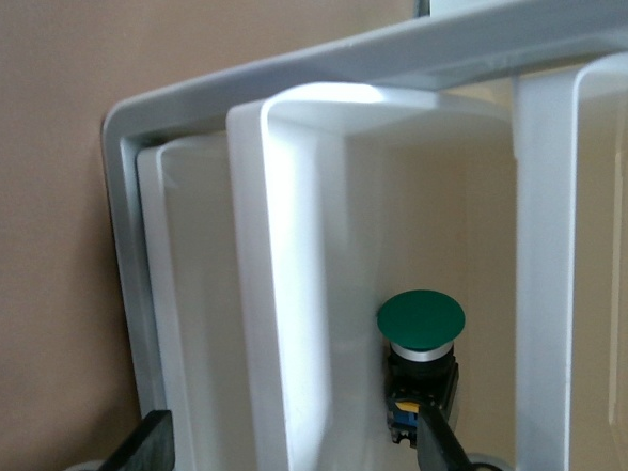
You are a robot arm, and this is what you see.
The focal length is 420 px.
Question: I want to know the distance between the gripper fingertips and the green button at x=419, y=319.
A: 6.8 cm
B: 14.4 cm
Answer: A

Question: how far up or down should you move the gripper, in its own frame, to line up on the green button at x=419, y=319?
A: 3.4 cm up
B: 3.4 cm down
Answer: A

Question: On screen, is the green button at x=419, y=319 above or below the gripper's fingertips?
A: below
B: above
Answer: B

